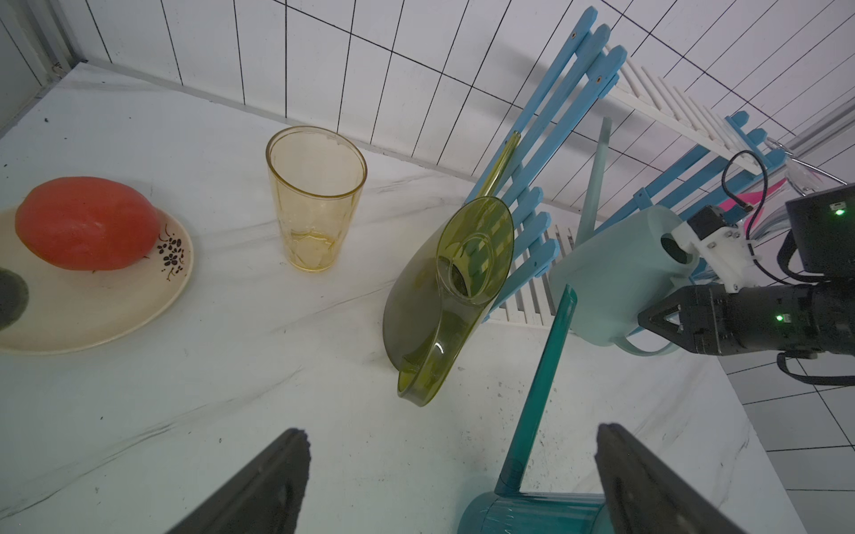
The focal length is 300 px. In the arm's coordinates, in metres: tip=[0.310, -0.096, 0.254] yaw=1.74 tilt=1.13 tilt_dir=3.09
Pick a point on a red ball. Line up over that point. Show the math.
Red ball: pixel (85, 221)
Where the gripper would land: (326, 471)
Error right in the image ≈ -0.224 m
Error up in the image ≈ 0.151 m
Image right, in the arm's axes = (cos(yaw), sin(yaw)) = (cos(1.74), sin(1.74)) = (-0.168, 0.986)
Image up, in the arm's axes = (-sin(yaw), cos(yaw)) = (-0.986, -0.168)
Move = error right × image right + error up × image up = -0.224 × (-0.168, 0.986) + 0.151 × (-0.986, -0.168) = (-0.111, -0.246) m
Goal = tip + move = (0.310, -0.096) + (-0.111, -0.246) = (0.199, -0.342) m
Distance to move = √((-0.111)² + (-0.246)²) = 0.270 m
Lined up to begin with (within 0.02 m)? 0.270 ≥ 0.02, so no
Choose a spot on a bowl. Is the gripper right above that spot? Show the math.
Bowl: pixel (92, 305)
Where the gripper would land: (326, 471)
Error right in the image ≈ -0.220 m
Error up in the image ≈ 0.113 m
Image right, in the arm's axes = (cos(yaw), sin(yaw)) = (cos(1.74), sin(1.74)) = (-0.168, 0.986)
Image up, in the arm's axes = (-sin(yaw), cos(yaw)) = (-0.986, -0.168)
Move = error right × image right + error up × image up = -0.220 × (-0.168, 0.986) + 0.113 × (-0.986, -0.168) = (-0.074, -0.236) m
Goal = tip + move = (0.310, -0.096) + (-0.074, -0.236) = (0.236, -0.332) m
Distance to move = √((-0.074)² + (-0.236)²) = 0.247 m
Lined up (within 0.02 m)? 0.247 ≥ 0.02, so no
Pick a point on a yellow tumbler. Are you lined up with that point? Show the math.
Yellow tumbler: pixel (315, 198)
Where the gripper would land: (326, 471)
Error right in the image ≈ -0.064 m
Error up in the image ≈ 0.174 m
Image right, in the arm's axes = (cos(yaw), sin(yaw)) = (cos(1.74), sin(1.74)) = (-0.168, 0.986)
Image up, in the arm's axes = (-sin(yaw), cos(yaw)) = (-0.986, -0.168)
Move = error right × image right + error up × image up = -0.064 × (-0.168, 0.986) + 0.174 × (-0.986, -0.168) = (-0.161, -0.092) m
Goal = tip + move = (0.310, -0.096) + (-0.161, -0.092) = (0.149, -0.188) m
Distance to move = √((-0.161)² + (-0.092)²) = 0.185 m
Lined up (within 0.02 m)? 0.185 ≥ 0.02, so no
